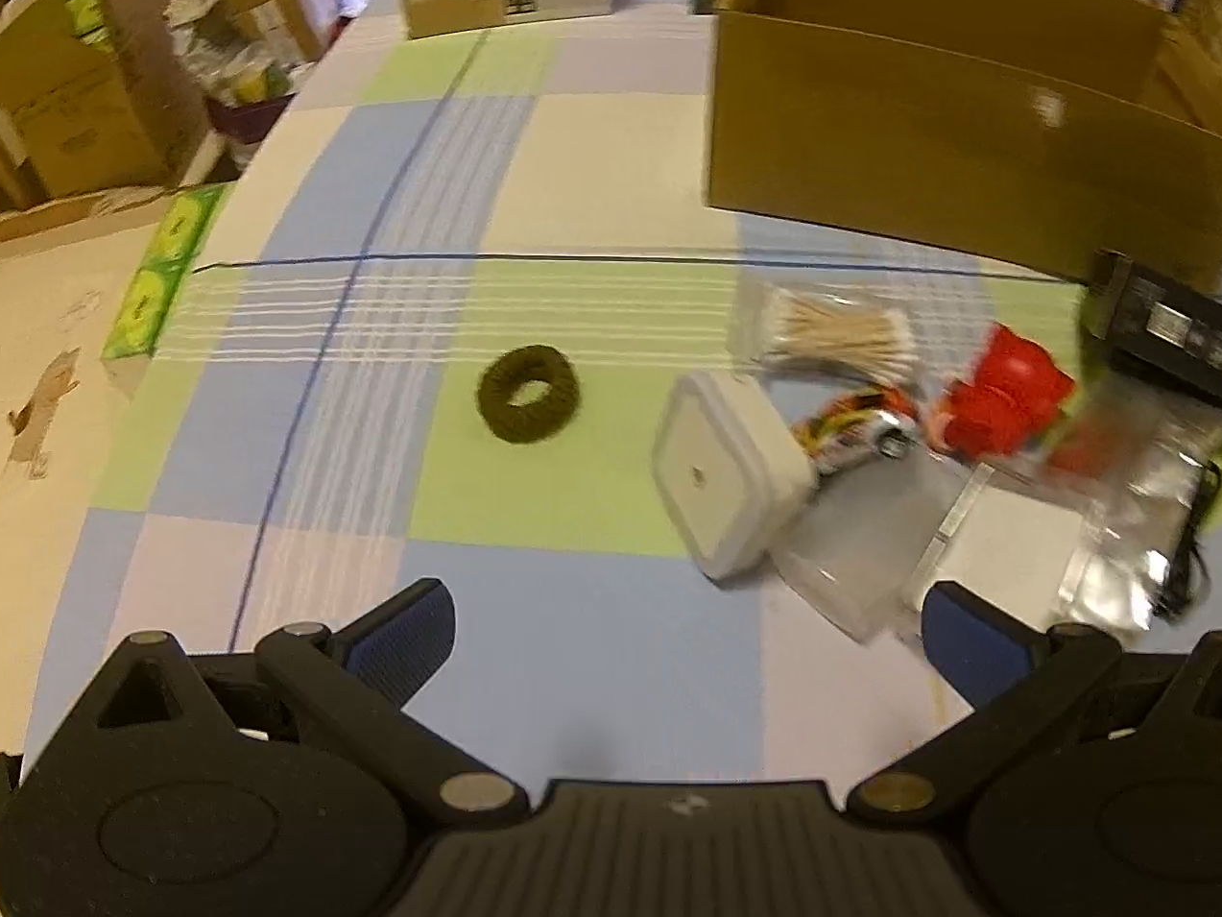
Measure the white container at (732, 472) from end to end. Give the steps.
Physical span ≈ 6.6 cm
Edge pixels: (673, 388), (771, 539)
Apparent span = √((771 - 673)² + (539 - 388)²) = 180 px
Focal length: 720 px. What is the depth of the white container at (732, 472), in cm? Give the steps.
Distance = focal length × physical span / apparent span = 720 × 6.6 / 180 = 26.4 cm
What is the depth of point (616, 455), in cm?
30.8
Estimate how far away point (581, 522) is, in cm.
28.7
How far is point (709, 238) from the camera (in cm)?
38.9
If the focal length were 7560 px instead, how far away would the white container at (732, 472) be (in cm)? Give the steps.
Distance = focal length × physical span / apparent span = 7560 × 6.6 / 180 = 277.2 cm
